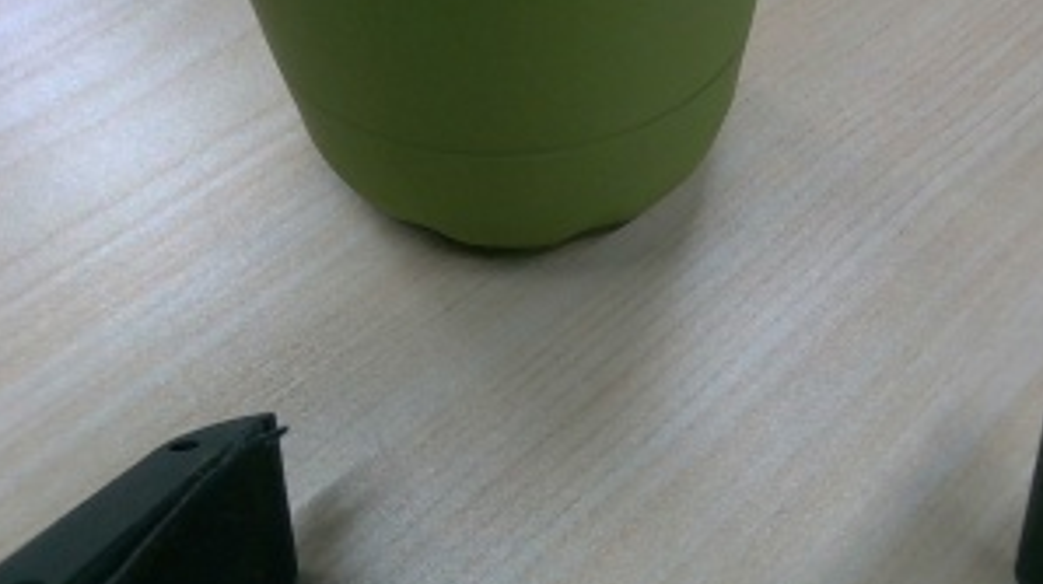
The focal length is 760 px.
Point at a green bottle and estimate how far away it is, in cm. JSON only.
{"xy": [516, 89], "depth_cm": 8.8}
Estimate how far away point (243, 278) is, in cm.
11.8
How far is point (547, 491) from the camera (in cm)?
10.3
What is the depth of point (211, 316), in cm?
11.5
